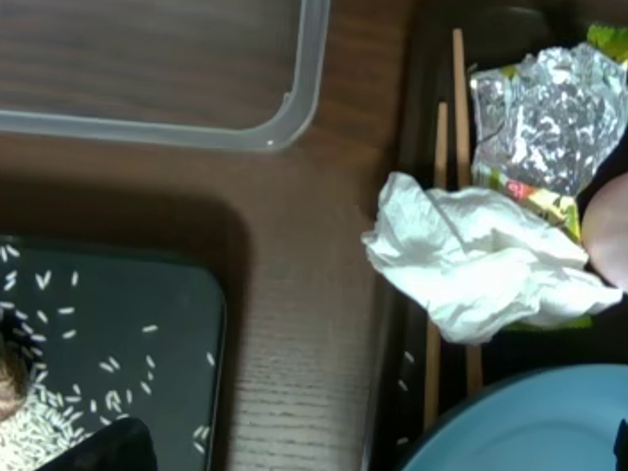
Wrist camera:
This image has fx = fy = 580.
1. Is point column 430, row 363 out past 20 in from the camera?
no
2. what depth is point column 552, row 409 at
10.3 in
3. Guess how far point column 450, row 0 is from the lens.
10.9 in
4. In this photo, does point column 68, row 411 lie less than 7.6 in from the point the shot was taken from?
no
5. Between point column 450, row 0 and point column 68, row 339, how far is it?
9.6 in
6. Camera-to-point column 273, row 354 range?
11.3 in
